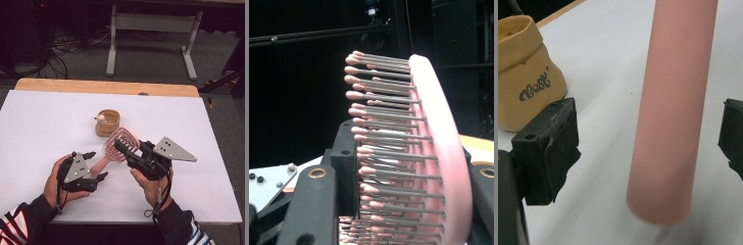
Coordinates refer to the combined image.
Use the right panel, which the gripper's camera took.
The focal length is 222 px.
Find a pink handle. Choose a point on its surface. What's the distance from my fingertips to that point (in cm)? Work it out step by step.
Where the fingertips would meet: pixel (654, 126), depth ≈ 11.2 cm
Pink handle: pixel (673, 102), depth ≈ 9.7 cm
Ahead = object depth - fingertip depth = 9.7 - 11.2 = -1.5 cm
Right of the fingertips ≈ 0.7 cm
Down from the fingertips ≈ -1.1 cm
Straight-line distance = √(ahead² + right² + down²) = √((-1.5)² + 0.7² + (-1.1)²) = 2.0 cm
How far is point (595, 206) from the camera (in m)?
0.143
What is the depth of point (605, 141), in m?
0.181
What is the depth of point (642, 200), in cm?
9.9
